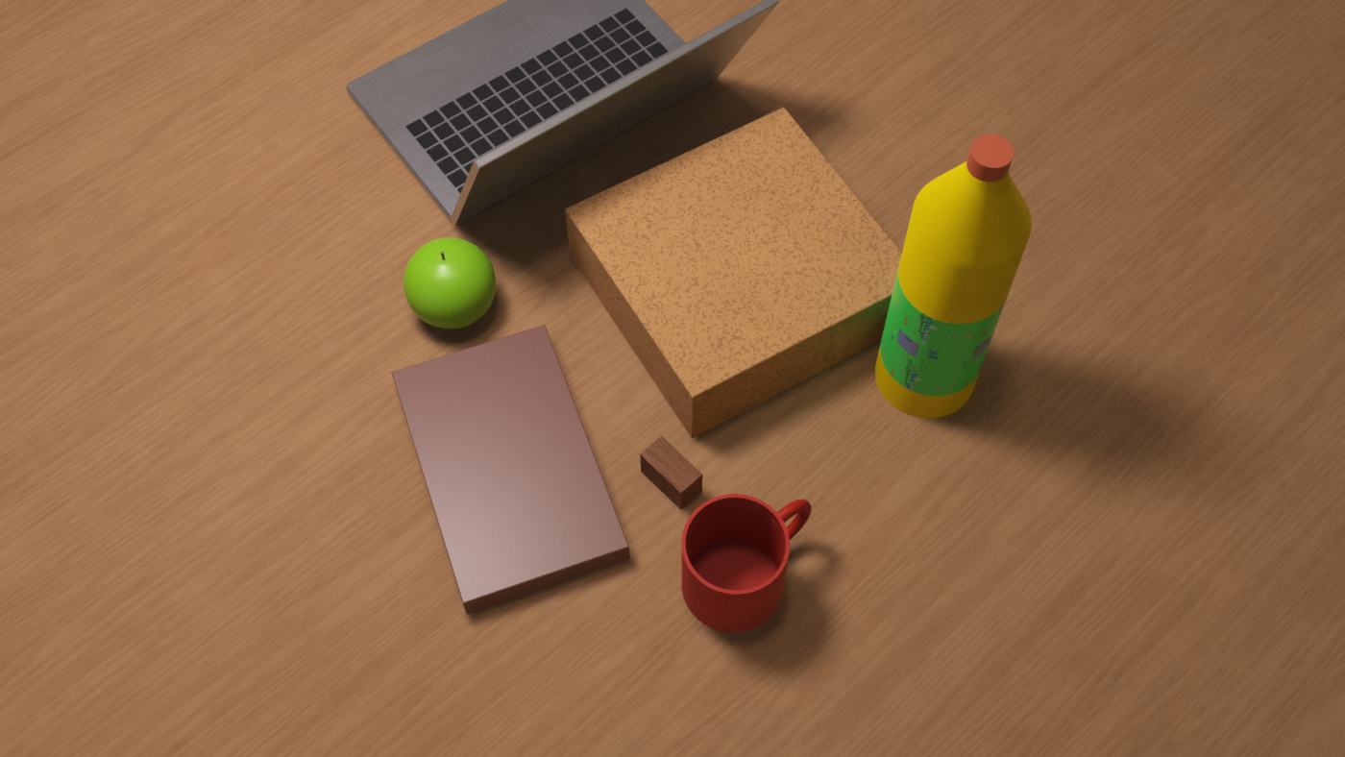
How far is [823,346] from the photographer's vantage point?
1208 millimetres

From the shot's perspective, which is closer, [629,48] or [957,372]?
[957,372]

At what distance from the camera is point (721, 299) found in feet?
3.928

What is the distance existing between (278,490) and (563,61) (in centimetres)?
52.0

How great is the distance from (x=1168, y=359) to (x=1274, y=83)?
0.359m

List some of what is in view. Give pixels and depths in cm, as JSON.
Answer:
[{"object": "laptop", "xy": [529, 85], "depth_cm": 139.7}, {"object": "mug", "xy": [737, 559], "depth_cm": 115.5}]

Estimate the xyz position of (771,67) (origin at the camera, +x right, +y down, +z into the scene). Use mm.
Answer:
(100, -314, 1424)

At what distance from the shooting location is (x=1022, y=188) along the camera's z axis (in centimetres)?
134.6

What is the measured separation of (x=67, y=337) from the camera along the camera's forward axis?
49.98 inches

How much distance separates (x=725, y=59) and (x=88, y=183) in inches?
24.54

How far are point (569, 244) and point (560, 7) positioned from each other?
0.304 m

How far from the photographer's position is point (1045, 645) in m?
1.122

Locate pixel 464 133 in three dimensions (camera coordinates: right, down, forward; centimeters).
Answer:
(-20.2, -23.8, 136.7)

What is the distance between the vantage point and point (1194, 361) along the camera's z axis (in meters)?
1.250

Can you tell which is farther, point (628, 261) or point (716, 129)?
point (716, 129)

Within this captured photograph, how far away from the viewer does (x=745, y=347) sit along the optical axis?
1.174 metres

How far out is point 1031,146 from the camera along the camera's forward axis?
4.500 ft

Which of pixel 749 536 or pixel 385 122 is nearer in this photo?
pixel 749 536
